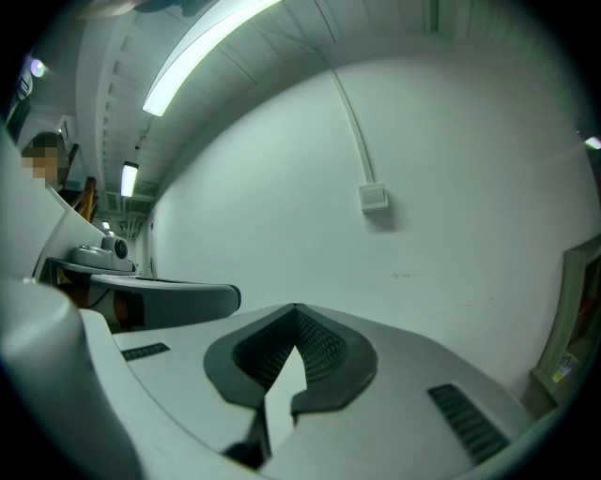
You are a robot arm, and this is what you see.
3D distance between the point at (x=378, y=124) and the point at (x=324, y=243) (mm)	540
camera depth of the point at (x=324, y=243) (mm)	534
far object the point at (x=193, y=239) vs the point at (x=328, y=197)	point at (x=193, y=239)
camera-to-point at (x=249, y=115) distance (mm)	809
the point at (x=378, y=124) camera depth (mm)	439
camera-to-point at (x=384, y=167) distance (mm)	437
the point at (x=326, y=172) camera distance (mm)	539
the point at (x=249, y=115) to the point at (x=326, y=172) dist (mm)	814
